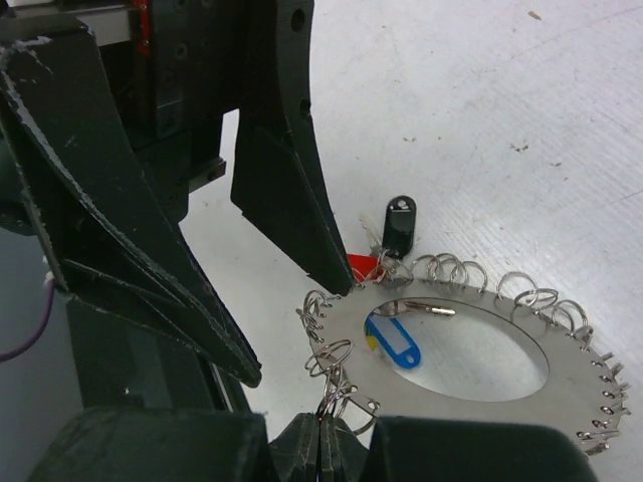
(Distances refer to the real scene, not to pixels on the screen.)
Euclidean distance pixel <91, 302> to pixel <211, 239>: 22.0 centimetres
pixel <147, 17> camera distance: 10.9 centimetres
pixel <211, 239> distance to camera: 35.8 centimetres
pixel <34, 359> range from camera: 41.9 centimetres
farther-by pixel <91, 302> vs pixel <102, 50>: 2.4 centimetres
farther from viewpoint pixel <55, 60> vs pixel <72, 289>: pixel <72, 289>
